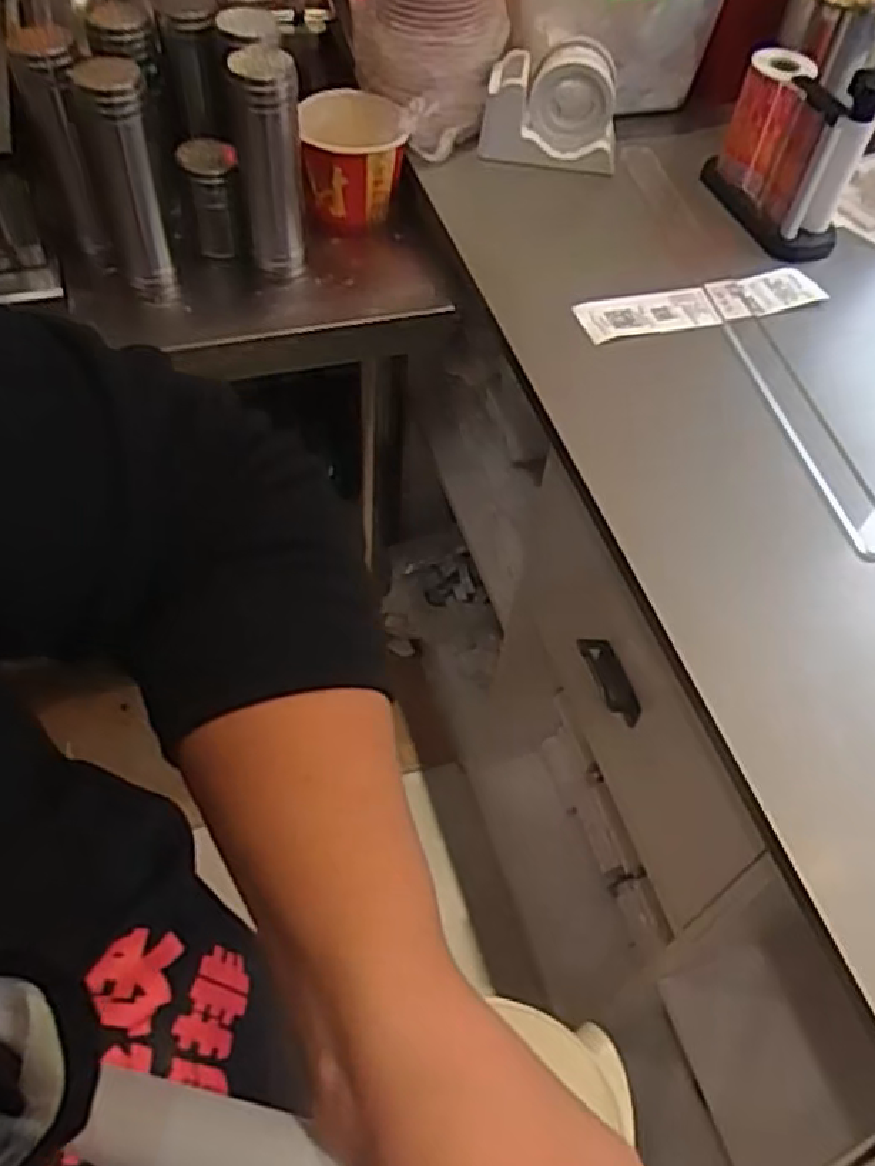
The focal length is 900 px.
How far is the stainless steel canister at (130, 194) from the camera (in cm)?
90.1
